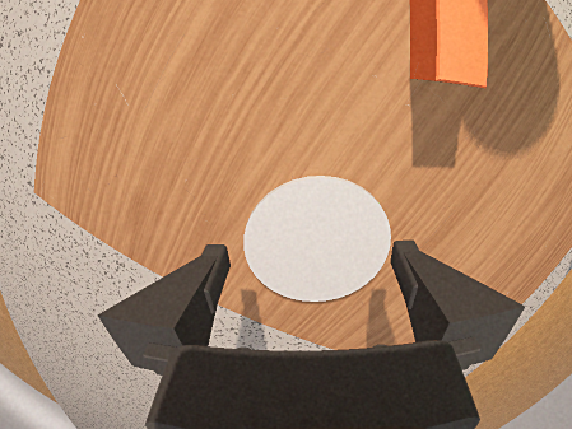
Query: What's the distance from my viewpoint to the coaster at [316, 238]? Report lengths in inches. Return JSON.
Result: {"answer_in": 6}
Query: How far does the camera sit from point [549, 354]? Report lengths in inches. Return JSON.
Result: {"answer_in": 58}
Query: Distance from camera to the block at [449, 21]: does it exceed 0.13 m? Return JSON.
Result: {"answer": false}
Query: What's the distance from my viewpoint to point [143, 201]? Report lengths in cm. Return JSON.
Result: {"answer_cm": 16}
